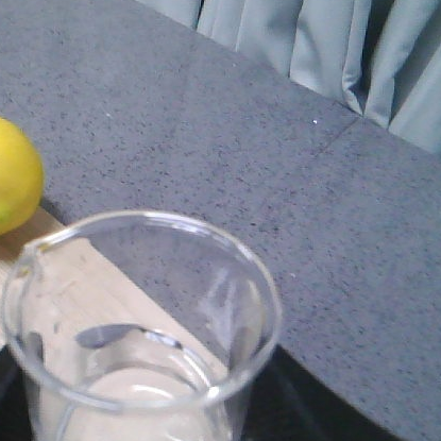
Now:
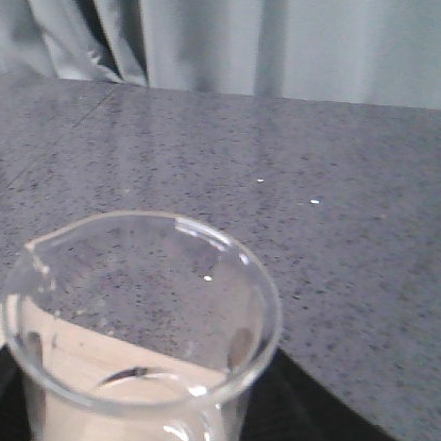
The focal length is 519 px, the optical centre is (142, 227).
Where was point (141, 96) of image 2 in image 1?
[383, 142]
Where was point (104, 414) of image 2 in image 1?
moved
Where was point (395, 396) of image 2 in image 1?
out of view
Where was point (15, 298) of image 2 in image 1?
moved
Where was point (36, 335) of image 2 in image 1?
on the gripper
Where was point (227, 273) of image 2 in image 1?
moved
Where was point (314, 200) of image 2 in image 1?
out of view
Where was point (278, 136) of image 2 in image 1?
out of view
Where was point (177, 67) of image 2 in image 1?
[434, 127]
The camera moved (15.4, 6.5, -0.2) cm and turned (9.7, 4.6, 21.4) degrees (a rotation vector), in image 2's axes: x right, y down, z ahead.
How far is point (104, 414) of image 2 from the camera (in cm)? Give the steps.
In image 1: it moved, so can't triangulate
Depth ~ 7.3 cm
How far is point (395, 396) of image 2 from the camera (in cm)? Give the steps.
In image 1: out of view, so can't triangulate
Depth ~ 22.0 cm
